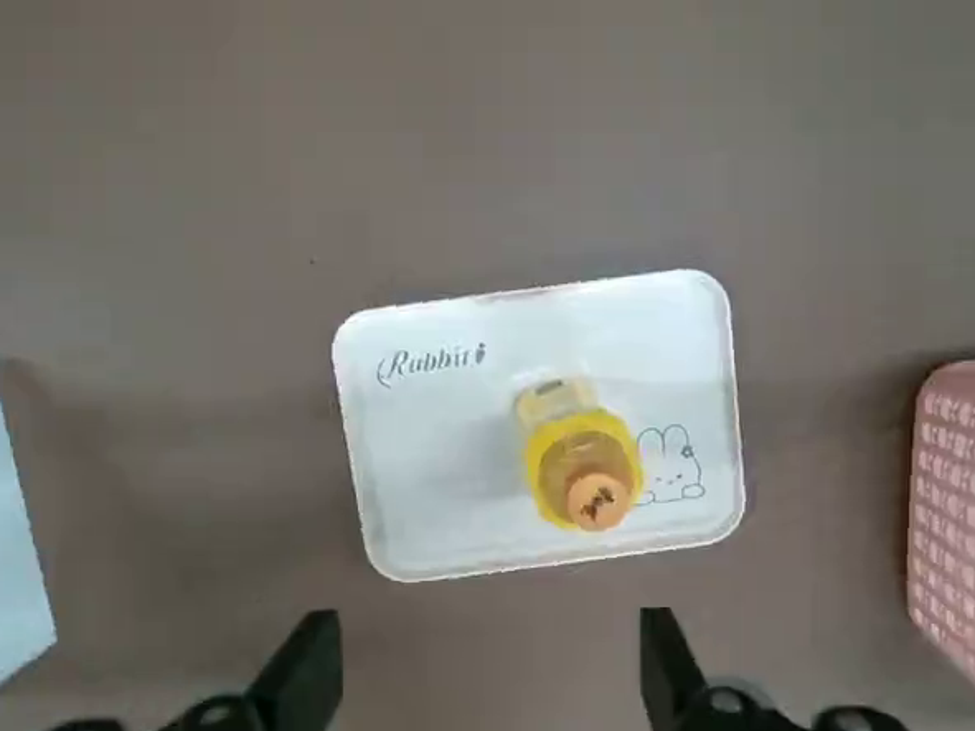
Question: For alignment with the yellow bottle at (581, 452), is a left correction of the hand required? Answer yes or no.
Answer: no

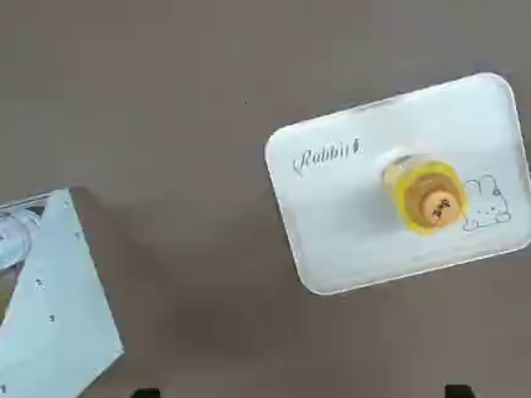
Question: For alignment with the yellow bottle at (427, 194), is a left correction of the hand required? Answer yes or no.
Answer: no

